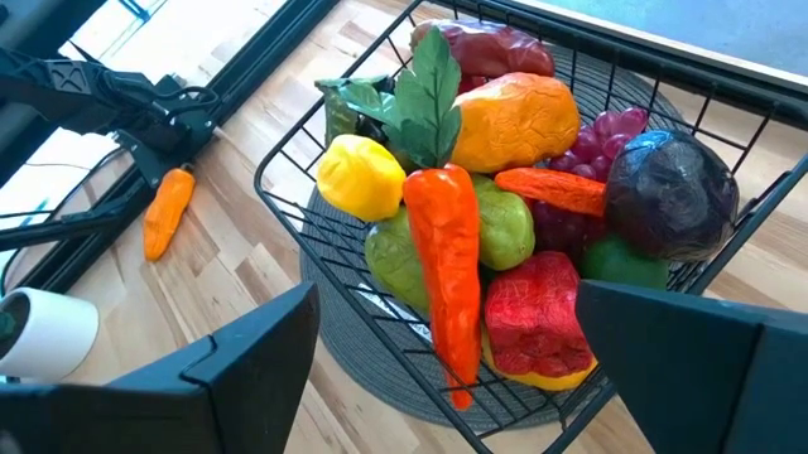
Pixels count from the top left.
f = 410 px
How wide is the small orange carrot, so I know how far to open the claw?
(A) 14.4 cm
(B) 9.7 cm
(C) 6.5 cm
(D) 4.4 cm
D
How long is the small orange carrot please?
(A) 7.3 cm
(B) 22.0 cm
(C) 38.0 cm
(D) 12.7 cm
D
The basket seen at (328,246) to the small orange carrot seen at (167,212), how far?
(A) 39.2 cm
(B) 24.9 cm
B
